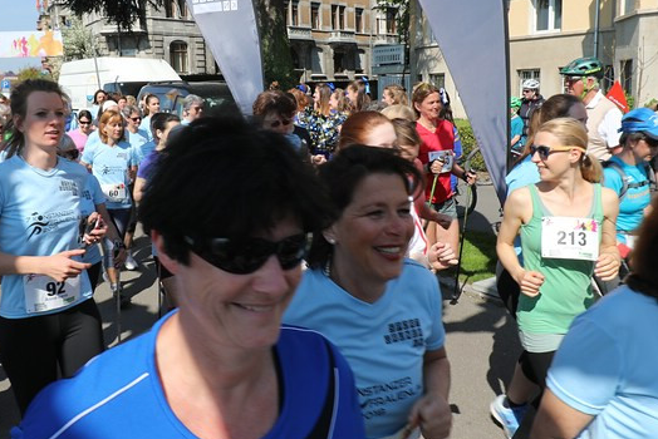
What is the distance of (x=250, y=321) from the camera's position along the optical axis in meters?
1.26

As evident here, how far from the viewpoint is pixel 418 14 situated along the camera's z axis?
24.5 meters

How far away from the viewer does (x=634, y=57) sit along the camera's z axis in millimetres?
17808

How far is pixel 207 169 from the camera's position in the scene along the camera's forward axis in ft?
4.17

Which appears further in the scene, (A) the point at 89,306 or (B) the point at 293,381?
(A) the point at 89,306

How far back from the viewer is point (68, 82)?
23.4 metres

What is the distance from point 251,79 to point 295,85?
10.9 metres

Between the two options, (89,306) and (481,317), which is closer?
(89,306)

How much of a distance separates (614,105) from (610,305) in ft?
20.4

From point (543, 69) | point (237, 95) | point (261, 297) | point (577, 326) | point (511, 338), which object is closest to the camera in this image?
point (261, 297)

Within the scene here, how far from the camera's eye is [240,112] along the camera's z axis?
5.26 feet

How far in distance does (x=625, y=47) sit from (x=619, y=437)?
19.0 m

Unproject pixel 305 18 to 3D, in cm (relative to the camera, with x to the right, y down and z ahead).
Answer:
(-208, -1733, 5375)

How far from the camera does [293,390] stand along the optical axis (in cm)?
138

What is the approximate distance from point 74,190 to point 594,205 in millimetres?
2833

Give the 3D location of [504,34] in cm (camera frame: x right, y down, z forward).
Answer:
(141, -150, 513)

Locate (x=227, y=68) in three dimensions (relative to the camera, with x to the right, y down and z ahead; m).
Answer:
(-1.39, -2.06, 8.52)

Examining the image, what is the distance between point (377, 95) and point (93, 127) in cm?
2359

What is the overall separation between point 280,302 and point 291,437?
0.92 ft

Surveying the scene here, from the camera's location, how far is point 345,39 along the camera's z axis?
2262 inches

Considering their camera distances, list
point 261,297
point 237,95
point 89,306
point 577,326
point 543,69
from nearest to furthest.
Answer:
point 261,297 → point 577,326 → point 89,306 → point 237,95 → point 543,69

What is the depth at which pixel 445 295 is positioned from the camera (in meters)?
6.51

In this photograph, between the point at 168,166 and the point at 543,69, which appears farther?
the point at 543,69
